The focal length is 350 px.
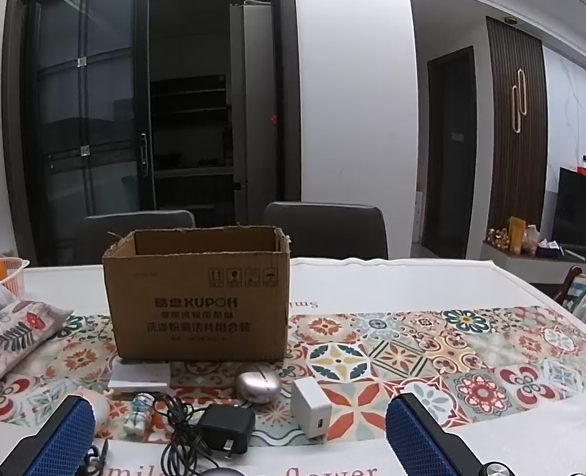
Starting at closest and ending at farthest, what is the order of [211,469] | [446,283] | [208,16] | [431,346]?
[211,469] < [431,346] < [446,283] < [208,16]

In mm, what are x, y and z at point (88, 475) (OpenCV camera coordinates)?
(-178, 207, 222)

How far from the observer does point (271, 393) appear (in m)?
0.355

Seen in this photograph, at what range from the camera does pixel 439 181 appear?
3.608 metres

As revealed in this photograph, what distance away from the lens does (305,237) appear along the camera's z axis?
3.378 feet

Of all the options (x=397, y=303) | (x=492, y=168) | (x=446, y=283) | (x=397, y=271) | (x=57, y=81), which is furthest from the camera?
(x=492, y=168)

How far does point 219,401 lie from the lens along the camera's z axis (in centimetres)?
36.1

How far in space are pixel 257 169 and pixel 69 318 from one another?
4.609 feet

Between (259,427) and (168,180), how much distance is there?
3404mm

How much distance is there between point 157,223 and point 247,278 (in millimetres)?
587

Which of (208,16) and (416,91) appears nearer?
(416,91)

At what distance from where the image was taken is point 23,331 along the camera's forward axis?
39.3 cm

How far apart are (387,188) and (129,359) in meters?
1.510

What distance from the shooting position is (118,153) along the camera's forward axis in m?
1.602

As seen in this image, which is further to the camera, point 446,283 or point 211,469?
point 446,283

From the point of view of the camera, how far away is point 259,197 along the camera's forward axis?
6.111ft

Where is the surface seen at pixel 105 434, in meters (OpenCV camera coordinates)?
(-0.191, 0.200, 0.286)

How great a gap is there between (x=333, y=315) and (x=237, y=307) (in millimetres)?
221

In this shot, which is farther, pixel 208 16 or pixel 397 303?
pixel 208 16

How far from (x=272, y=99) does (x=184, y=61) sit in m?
2.067

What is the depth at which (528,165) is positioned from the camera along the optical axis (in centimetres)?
251.2

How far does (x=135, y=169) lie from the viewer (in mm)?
1635

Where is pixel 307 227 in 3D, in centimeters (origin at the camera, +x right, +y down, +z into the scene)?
(4.2, -3.2, 103.6)
